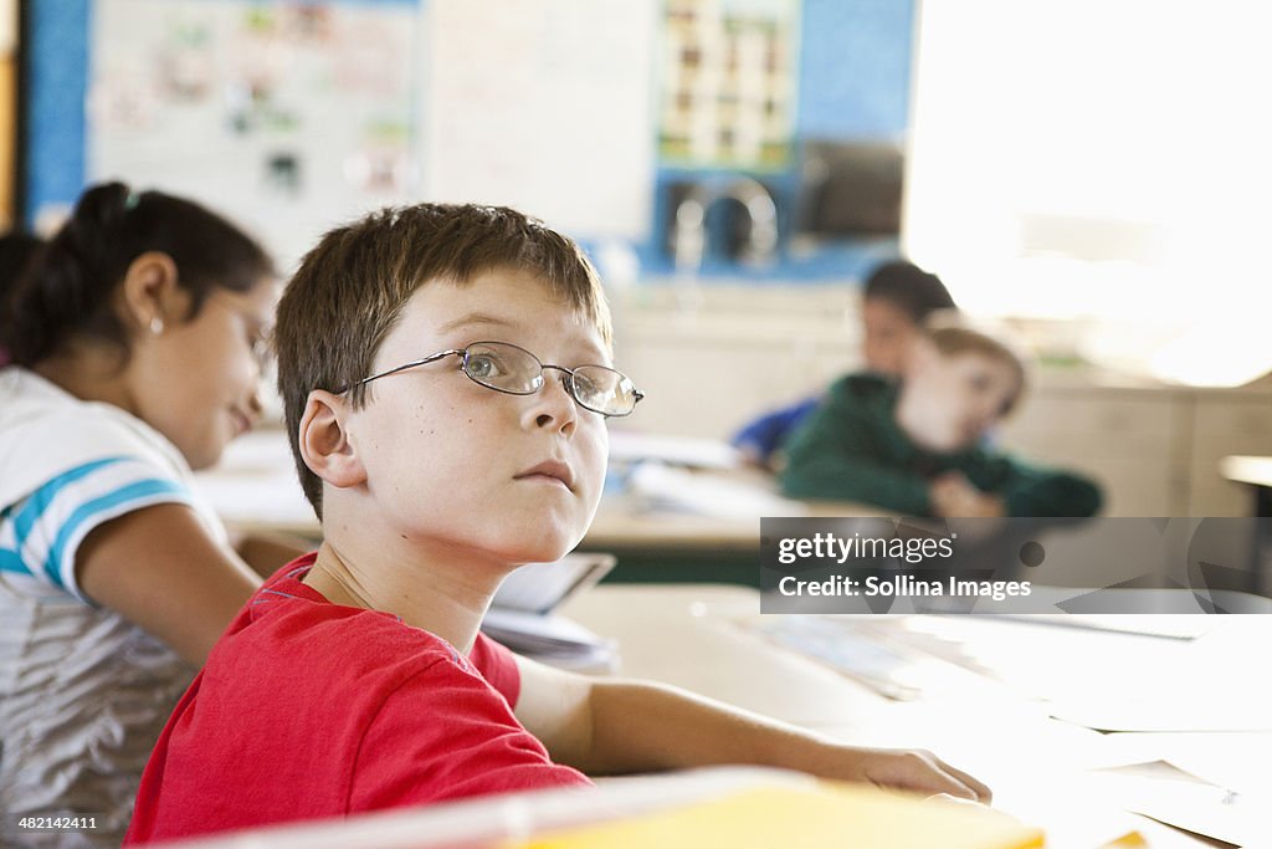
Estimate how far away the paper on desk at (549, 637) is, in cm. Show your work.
Opposite edges: (483, 620), (617, 658)
Actual span ≈ 13.9 cm
Span in the image = √((617 - 483)² + (658 - 620)²) = 139 px
Focal length ≈ 1340 px
Distance = focal length · actual span / span in the image = 1340 · 13.9 / 139 = 134.0 cm
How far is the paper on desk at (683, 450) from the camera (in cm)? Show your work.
Opposite edges: (610, 446), (738, 455)
Actual span ≈ 26.1 cm
Span in the image = √((738 - 610)² + (455 - 446)²) = 128 px
Distance = focal length · actual span / span in the image = 1340 · 26.1 / 128 = 273.2 cm
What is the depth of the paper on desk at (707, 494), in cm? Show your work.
Opposite edges: (630, 479), (804, 513)
Actual span ≈ 34.3 cm
Span in the image = √((804 - 630)² + (513 - 479)²) = 177 px
Distance = focal length · actual span / span in the image = 1340 · 34.3 / 177 = 259.7 cm
